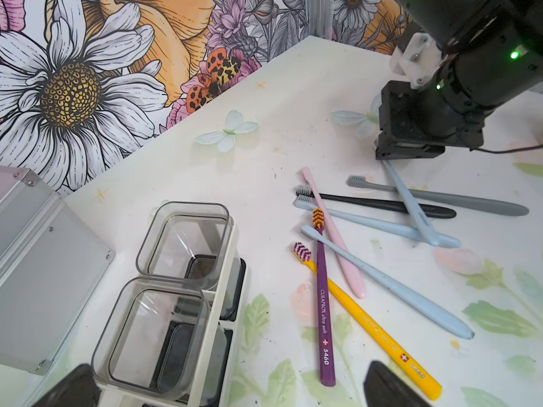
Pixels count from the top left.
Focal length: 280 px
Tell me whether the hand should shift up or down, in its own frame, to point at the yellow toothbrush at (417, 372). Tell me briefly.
Go down.
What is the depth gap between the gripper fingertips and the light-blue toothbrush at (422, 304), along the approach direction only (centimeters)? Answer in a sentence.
Projected onto the approach axis, the distance from the fingertips to the light-blue toothbrush at (422, 304) comes to 14.6 cm.
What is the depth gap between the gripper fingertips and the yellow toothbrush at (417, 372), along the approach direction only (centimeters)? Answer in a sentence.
Projected onto the approach axis, the distance from the fingertips to the yellow toothbrush at (417, 372) comes to 9.7 cm.
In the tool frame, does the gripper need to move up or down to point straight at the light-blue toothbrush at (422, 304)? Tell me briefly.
It's down.
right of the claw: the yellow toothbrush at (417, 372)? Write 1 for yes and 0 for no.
1
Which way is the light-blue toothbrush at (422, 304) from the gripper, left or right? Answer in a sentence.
The side of the gripper that the light-blue toothbrush at (422, 304) is on is the right.
